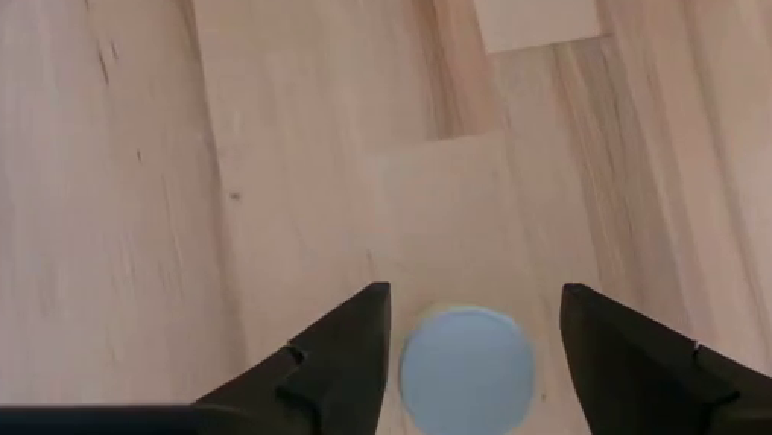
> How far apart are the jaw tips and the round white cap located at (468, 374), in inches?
About 0.8 inches
